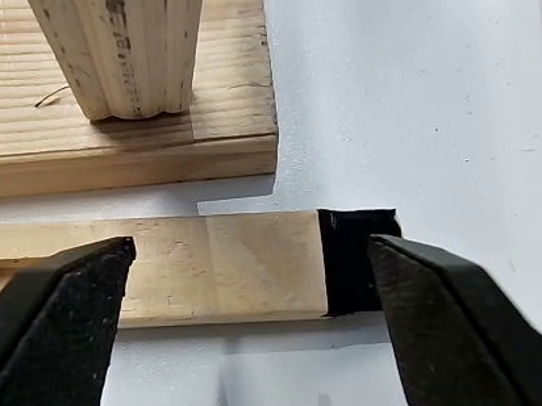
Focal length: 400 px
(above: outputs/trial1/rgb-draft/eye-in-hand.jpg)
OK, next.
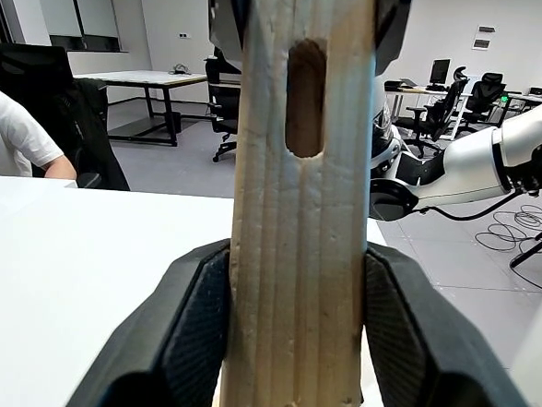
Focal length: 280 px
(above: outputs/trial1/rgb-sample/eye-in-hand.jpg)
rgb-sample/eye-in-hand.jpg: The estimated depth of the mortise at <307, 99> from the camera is 9.3 cm.
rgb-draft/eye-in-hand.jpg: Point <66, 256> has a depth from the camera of 7.9 cm.
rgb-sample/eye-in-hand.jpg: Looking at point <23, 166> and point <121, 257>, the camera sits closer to point <121, 257>.
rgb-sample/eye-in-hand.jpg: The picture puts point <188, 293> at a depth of 6.4 cm.
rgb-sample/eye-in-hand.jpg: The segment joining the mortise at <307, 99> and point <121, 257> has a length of 50.7 cm.
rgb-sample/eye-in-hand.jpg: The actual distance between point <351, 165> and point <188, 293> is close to 5.7 cm.
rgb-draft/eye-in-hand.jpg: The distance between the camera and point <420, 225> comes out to 16.2 cm.
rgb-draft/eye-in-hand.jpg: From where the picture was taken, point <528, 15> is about 20.8 cm away.
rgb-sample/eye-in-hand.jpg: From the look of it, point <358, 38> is 8.8 cm from the camera.
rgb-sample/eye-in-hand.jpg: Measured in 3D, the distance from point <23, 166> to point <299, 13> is 117.6 cm.
